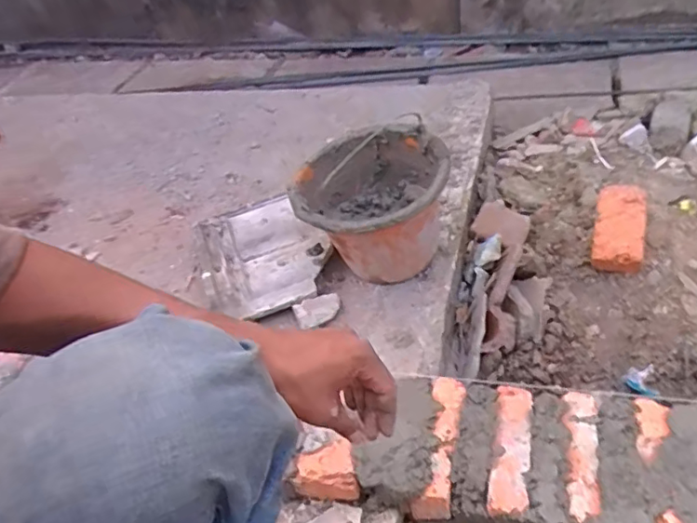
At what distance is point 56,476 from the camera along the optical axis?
24.0 cm

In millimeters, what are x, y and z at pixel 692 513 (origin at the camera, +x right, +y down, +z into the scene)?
(335, 245, 520)

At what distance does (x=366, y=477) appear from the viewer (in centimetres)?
61.9

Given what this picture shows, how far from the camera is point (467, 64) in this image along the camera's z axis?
5.893 ft

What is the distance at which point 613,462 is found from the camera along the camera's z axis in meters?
0.572

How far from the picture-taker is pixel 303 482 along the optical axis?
2.074 feet

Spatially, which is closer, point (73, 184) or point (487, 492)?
point (487, 492)

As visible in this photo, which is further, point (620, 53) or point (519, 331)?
point (620, 53)

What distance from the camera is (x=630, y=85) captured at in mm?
1573

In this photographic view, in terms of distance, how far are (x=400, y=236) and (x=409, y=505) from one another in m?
0.356

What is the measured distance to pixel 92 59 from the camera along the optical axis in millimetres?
2352

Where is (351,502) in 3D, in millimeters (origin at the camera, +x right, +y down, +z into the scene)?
(4, 272, 636)

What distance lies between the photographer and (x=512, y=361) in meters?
0.894

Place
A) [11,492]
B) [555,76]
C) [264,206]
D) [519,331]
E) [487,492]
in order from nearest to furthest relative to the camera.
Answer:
[11,492] → [487,492] → [519,331] → [264,206] → [555,76]

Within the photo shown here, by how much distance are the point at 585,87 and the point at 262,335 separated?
59.12 inches

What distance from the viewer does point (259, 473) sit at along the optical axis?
0.937 feet

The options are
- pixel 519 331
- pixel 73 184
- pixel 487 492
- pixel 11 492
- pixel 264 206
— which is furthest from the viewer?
pixel 73 184

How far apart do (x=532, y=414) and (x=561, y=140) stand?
75.9cm

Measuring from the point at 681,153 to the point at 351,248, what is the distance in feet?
2.389

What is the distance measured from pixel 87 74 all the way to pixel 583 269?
2221 millimetres

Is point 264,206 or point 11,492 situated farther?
point 264,206

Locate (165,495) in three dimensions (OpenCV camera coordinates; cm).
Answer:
(-7.7, 10.0, 24.5)

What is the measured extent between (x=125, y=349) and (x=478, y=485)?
45.2 centimetres
